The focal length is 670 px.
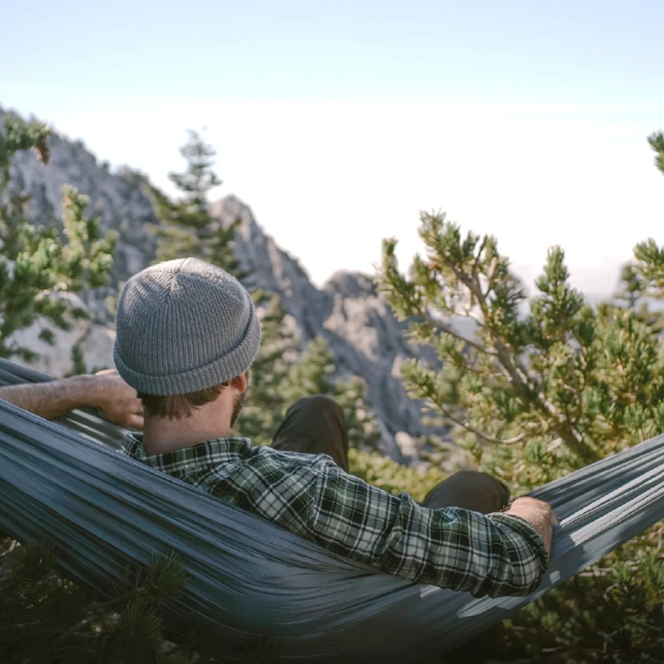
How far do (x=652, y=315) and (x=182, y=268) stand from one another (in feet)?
26.3

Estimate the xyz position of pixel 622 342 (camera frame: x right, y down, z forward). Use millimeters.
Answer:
(891, 33, 2045)

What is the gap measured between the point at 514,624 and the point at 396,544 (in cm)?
154

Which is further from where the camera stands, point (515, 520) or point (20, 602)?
point (20, 602)

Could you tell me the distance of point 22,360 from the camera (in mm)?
7405

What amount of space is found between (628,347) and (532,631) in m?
1.03

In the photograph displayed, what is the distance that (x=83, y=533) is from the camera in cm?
118

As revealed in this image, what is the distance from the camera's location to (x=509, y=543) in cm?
117

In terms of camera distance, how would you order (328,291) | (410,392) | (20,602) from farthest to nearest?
(328,291)
(410,392)
(20,602)

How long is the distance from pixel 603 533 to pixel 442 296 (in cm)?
138

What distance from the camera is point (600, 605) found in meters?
2.26

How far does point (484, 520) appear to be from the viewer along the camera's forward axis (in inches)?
45.7

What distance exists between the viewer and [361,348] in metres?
42.2

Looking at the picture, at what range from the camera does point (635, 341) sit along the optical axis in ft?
6.71

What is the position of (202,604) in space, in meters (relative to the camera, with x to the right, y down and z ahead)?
(-0.23, 0.48, 1.18)

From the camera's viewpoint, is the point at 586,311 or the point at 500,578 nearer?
the point at 500,578

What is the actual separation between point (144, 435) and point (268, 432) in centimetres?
1671

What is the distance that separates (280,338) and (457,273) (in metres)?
18.7

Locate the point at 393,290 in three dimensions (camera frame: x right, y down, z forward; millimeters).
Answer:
(241, -162, 2636)

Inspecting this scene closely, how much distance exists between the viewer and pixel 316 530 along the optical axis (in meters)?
1.12

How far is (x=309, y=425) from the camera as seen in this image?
1.89 metres

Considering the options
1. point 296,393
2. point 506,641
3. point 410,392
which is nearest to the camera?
point 506,641

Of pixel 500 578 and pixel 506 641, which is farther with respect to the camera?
pixel 506 641
